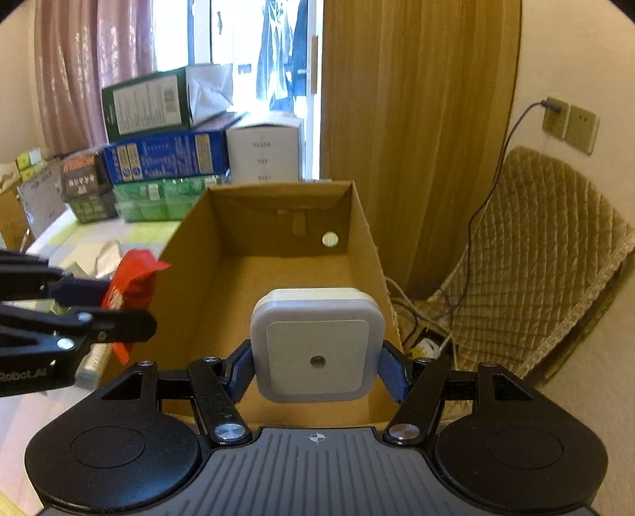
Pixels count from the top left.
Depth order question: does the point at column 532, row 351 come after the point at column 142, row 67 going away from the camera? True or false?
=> False
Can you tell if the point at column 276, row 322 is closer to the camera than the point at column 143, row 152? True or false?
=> True
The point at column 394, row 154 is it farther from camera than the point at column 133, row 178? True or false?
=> True
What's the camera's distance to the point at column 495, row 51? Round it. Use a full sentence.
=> The image puts the point at column 495, row 51 at a depth of 48 cm.
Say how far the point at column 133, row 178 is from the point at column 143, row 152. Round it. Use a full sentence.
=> The distance of the point at column 133, row 178 from the point at column 143, row 152 is about 7 cm.
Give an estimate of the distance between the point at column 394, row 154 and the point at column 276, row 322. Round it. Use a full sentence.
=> The vector from the point at column 394, row 154 to the point at column 276, row 322 has a length of 69 cm.
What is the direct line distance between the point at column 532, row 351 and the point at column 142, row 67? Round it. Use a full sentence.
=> The point at column 532, row 351 and the point at column 142, row 67 are 192 cm apart.
